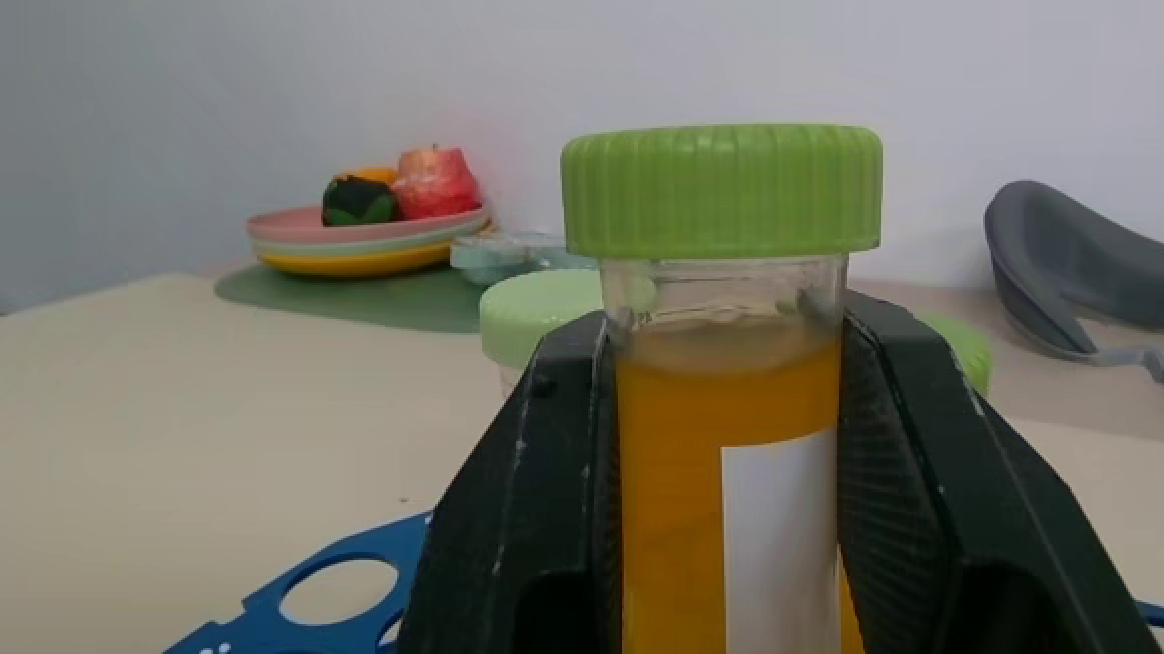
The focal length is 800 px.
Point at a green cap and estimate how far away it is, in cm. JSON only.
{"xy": [685, 191], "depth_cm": 7.1}
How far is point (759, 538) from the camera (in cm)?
7.9
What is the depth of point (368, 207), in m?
0.665
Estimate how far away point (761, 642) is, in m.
0.081
